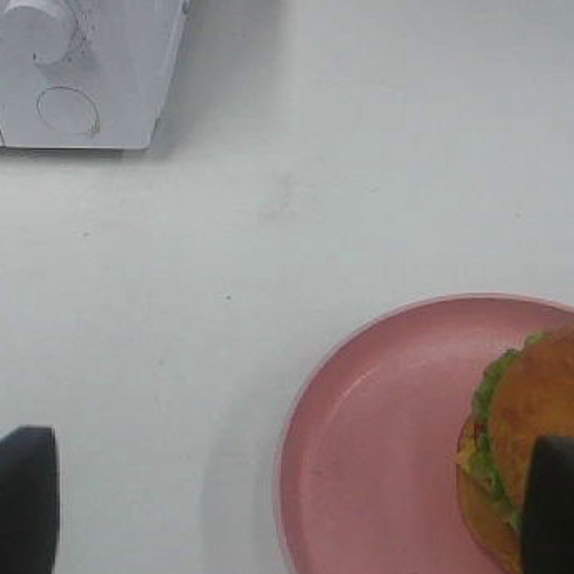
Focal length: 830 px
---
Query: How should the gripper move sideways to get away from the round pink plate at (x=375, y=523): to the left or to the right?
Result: left
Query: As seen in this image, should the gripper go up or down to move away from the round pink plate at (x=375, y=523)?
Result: up
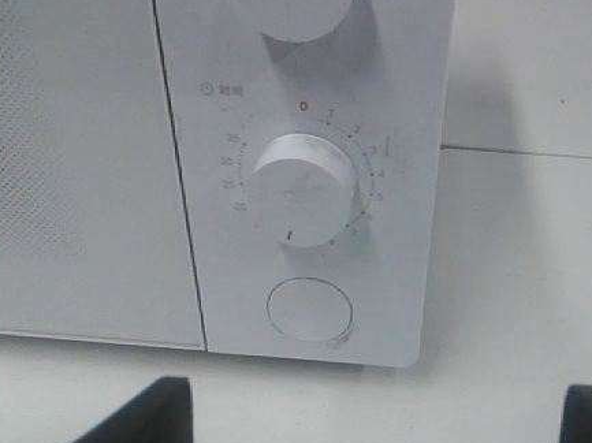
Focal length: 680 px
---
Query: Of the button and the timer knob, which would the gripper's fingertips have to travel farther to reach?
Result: the button
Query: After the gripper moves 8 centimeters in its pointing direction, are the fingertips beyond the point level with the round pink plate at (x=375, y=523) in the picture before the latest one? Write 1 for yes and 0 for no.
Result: 0
